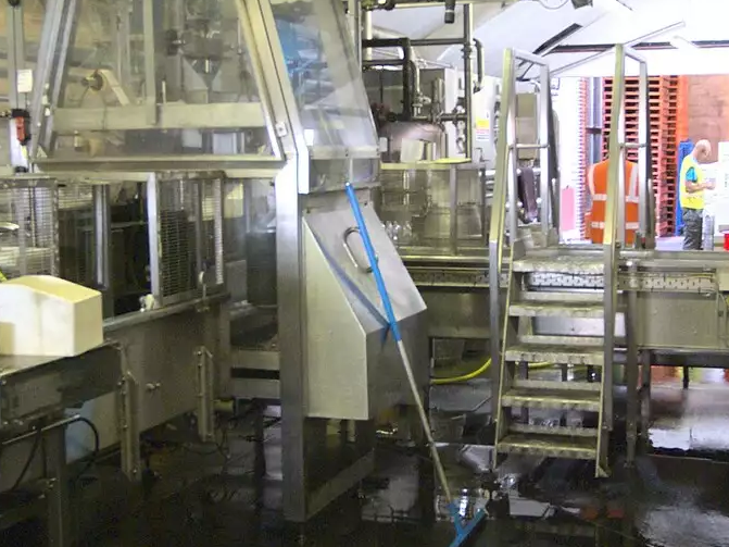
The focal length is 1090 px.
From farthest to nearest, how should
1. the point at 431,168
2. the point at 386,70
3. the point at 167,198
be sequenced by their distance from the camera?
the point at 386,70, the point at 431,168, the point at 167,198

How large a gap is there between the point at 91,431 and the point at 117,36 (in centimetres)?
180

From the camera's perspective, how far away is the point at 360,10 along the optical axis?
19.9ft

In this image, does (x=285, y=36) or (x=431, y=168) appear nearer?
(x=285, y=36)

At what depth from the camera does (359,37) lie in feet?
18.6

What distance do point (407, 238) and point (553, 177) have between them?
153 cm

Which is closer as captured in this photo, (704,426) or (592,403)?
(592,403)

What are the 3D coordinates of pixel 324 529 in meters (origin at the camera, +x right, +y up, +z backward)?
(-0.16, -1.06, -4.53)

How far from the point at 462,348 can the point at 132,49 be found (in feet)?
11.9

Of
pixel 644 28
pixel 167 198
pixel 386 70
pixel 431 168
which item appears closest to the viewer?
pixel 167 198

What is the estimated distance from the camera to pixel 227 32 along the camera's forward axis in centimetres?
459

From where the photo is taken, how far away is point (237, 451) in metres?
5.80

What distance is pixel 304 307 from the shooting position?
14.7 ft

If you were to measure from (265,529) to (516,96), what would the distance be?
14.3 feet

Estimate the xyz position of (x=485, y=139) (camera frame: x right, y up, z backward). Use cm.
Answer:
(126, 139, -1121)

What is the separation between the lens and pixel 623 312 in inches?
210

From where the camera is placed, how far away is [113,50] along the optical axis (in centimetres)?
475

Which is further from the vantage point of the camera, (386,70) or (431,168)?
(386,70)

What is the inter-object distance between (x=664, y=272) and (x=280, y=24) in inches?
86.3

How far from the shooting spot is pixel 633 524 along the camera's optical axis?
4.49 m

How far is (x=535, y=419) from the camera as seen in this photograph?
639cm

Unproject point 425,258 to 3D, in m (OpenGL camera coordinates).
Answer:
(0.34, 0.09, -6.05)

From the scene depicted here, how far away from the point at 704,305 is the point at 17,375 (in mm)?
3489
